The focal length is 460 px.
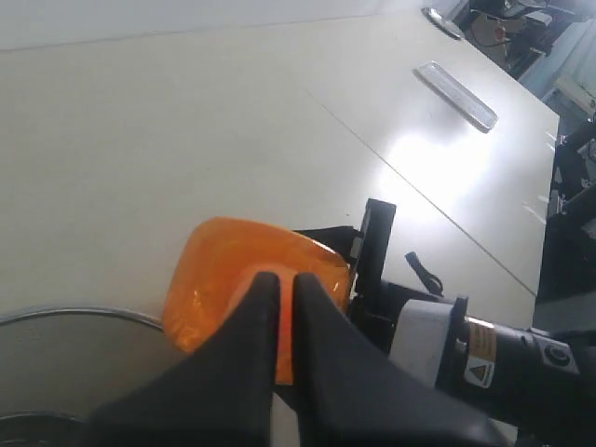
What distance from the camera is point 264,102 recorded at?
2.338 feet

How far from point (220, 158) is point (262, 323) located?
49.2 cm

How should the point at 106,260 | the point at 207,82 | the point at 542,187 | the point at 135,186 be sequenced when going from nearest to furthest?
the point at 106,260
the point at 135,186
the point at 207,82
the point at 542,187

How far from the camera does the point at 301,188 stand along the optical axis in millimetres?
606

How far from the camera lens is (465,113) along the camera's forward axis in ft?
3.700

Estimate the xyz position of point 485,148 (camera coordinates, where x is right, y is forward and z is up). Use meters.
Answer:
(0.423, 1.031, 0.121)

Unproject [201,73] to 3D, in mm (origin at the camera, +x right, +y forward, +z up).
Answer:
(-140, 682, 192)

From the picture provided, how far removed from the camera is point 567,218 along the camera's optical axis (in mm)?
851

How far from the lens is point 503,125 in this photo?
1.208 meters

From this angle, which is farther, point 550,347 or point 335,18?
point 335,18

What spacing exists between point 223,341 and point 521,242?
2.709ft

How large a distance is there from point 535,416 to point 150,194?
0.380 metres

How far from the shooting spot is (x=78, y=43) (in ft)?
1.926

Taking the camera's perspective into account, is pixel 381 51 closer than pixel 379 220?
No

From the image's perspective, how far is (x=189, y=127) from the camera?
0.581m

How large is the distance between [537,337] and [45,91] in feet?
1.674

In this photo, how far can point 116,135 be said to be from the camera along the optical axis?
508 millimetres

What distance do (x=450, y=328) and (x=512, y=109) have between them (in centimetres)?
132.1

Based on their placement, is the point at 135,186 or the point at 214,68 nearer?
the point at 135,186

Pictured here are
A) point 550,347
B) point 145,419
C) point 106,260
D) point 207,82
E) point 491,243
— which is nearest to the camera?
point 145,419

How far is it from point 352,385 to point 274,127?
62.8cm

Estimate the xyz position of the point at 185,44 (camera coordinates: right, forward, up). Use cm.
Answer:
(-17.2, 71.8, 24.7)

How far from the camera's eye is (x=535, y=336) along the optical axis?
268mm
